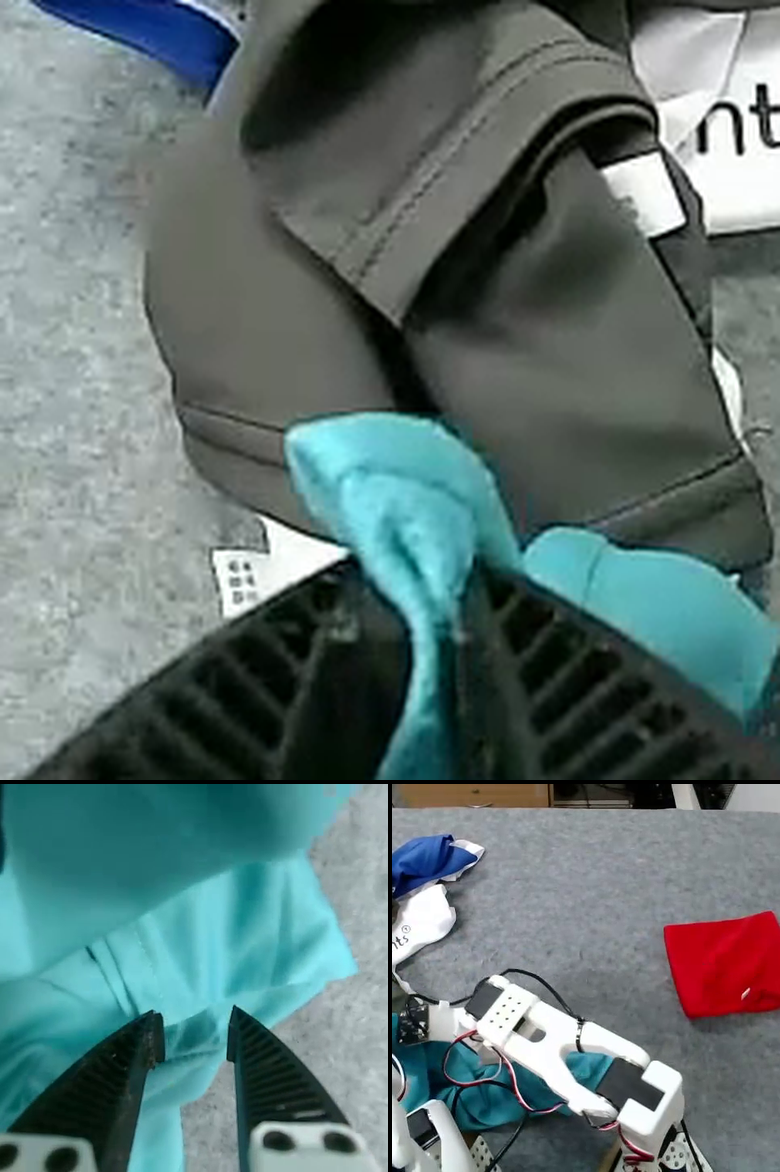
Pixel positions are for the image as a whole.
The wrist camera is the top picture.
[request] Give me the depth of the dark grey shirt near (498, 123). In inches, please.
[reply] 11.0
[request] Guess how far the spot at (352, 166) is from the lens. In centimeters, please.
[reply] 29.4
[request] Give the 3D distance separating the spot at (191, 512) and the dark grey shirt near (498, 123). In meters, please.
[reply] 0.111
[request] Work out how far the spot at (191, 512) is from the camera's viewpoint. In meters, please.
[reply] 0.333
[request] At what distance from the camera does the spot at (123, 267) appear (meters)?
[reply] 0.367
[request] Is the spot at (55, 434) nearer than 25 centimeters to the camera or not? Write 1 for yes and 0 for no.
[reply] 0
